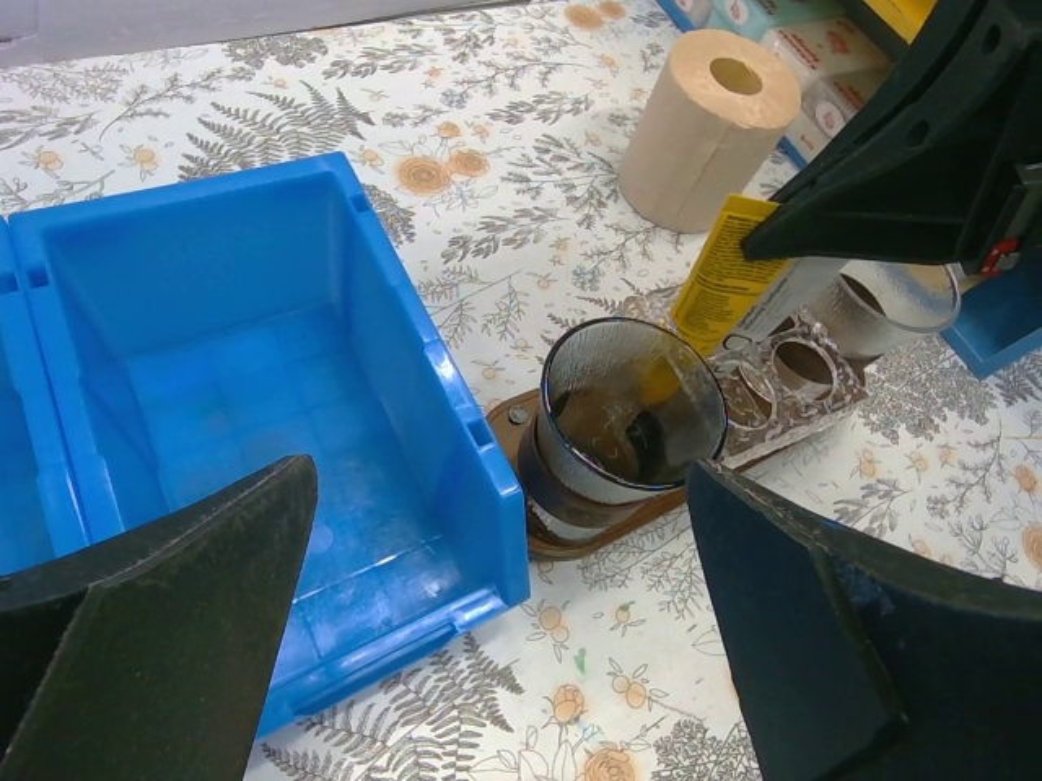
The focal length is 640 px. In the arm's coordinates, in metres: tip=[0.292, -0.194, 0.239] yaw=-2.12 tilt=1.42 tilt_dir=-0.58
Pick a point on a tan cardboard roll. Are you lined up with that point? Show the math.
Tan cardboard roll: at (725, 98)
Spot straight below the gripper: (420, 617)
Offset right in the image ≈ 0.174 m
Offset up in the image ≈ 0.339 m
Image right, in the arm's axes = (cos(yaw), sin(yaw)) = (cos(-2.12), sin(-2.12)) = (-0.522, -0.853)
Image up, in the arm's axes = (-sin(yaw), cos(yaw)) = (0.853, -0.522)
Move = offset right × image right + offset up × image up = 0.174 × (-0.522, -0.853) + 0.339 × (0.853, -0.522) = (0.198, -0.325) m
New position = tip + move = (0.292, -0.194) + (0.198, -0.325) = (0.490, -0.519) m
Distance to move = √(0.198² + (-0.325)²) = 0.381 m
Lined up (within 0.02 m)? 0.381 ≥ 0.02, so no
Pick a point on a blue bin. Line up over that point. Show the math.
Blue bin: at (233, 324)
Spot straight below the gripper: (420, 617)
Offset right in the image ≈ -0.122 m
Offset up in the image ≈ 0.172 m
Image right, in the arm's axes = (cos(yaw), sin(yaw)) = (cos(-2.12), sin(-2.12)) = (-0.522, -0.853)
Image up, in the arm's axes = (-sin(yaw), cos(yaw)) = (0.853, -0.522)
Move = offset right × image right + offset up × image up = -0.122 × (-0.522, -0.853) + 0.172 × (0.853, -0.522) = (0.210, 0.014) m
New position = tip + move = (0.292, -0.194) + (0.210, 0.014) = (0.502, -0.180) m
Distance to move = √(0.210² + 0.014²) = 0.210 m
Lined up already (within 0.02 m)? 0.210 ≥ 0.02, so no
